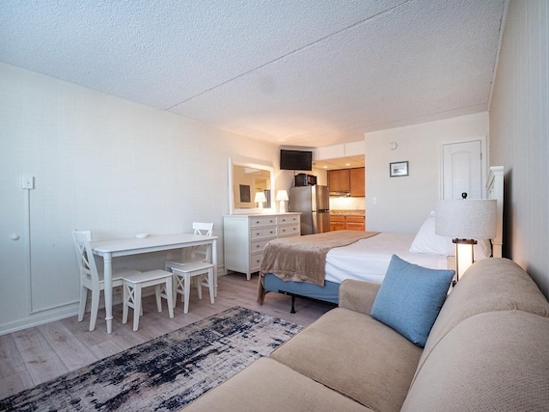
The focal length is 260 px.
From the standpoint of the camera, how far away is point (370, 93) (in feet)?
10.0

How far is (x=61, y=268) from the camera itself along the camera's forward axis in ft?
8.93

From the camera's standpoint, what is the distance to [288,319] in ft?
8.35

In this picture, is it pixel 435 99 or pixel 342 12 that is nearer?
pixel 342 12

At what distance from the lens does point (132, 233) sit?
3.27m

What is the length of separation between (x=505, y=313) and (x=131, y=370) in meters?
2.11

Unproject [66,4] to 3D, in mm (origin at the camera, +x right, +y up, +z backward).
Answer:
(-1371, 1327, -1718)

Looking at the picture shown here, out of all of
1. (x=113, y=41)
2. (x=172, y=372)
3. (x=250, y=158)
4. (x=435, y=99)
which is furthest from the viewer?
(x=250, y=158)

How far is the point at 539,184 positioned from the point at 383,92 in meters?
2.39

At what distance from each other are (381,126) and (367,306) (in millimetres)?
3572

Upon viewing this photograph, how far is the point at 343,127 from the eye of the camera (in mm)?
4368

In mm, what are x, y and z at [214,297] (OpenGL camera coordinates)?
(-727, -1115, -3160)

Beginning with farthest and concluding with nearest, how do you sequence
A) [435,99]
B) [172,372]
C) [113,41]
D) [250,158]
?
[250,158] → [435,99] → [113,41] → [172,372]

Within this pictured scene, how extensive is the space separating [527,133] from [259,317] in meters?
2.42

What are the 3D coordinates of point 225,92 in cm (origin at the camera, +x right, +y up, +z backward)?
(-57, 133, -303)

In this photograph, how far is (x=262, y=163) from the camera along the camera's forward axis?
5108 millimetres

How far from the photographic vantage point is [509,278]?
89 cm

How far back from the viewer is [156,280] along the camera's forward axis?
2544 millimetres

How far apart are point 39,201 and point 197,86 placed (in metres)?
1.97

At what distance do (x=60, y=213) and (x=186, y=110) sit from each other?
1932mm

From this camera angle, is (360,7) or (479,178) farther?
(479,178)

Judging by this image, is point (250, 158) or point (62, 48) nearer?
point (62, 48)

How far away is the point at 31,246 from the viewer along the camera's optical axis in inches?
100
